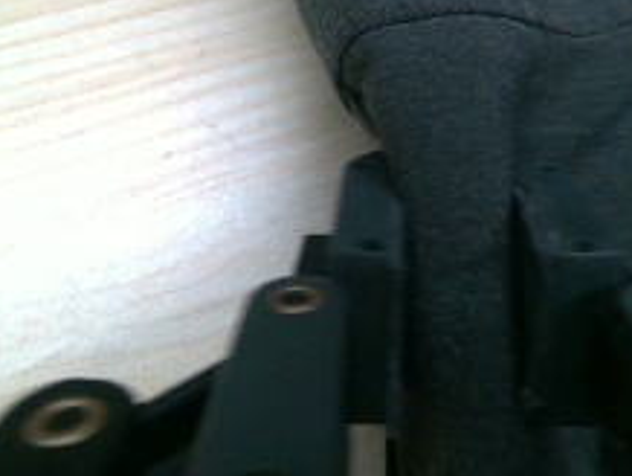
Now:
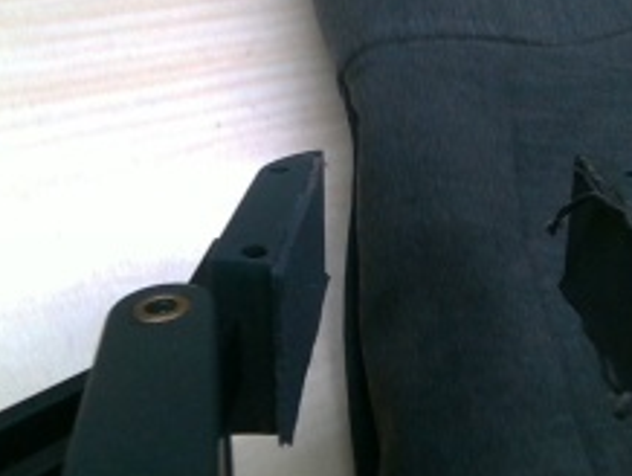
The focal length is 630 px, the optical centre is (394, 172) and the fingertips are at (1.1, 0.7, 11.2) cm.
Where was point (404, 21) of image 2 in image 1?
out of view
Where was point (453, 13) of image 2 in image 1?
out of view
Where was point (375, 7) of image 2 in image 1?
out of view
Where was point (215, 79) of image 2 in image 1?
[163, 93]
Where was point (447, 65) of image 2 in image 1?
[482, 49]
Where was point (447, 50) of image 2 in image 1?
[478, 29]
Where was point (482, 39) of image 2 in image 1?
[514, 18]
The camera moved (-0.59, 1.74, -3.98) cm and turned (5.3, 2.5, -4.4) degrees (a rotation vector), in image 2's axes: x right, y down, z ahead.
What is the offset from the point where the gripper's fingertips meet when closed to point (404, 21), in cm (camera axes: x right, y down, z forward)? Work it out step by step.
Same point in image 1: out of view, so can't triangulate
Depth ≈ 18.5 cm
Right of the camera = (x − centre x) × depth ÷ focal length = (404 − 394) × 18.5 ÷ 630 = 0.3 cm
Down from the camera = (y − centre y) × depth ÷ focal length = (21 − 172) × 18.5 ÷ 630 = -4.4 cm
From the fingertips = (right, down, depth) − fingertips = (0.3, -4.4, 18.5) − (1.1, 0.7, 11.2) = (-0.8, -5.1, 7.3) cm
If I closed now, would that point be between the fingertips? no
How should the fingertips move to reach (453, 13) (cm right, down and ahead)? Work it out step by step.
Same point in image 1: out of view, so can't triangulate
Depth ≈ 19.2 cm
Right of the camera = (x − centre x) × depth ÷ focal length = (453 − 394) × 19.2 ÷ 630 = 1.8 cm
Down from the camera = (y − centre y) × depth ÷ focal length = (13 − 172) × 19.2 ÷ 630 = -4.8 cm
From the fingertips = (right, down, depth) − fingertips = (1.8, -4.8, 19.2) − (1.1, 0.7, 11.2) = (0.7, -5.5, 8.0) cm
If I closed now, would that point be between the fingertips? no
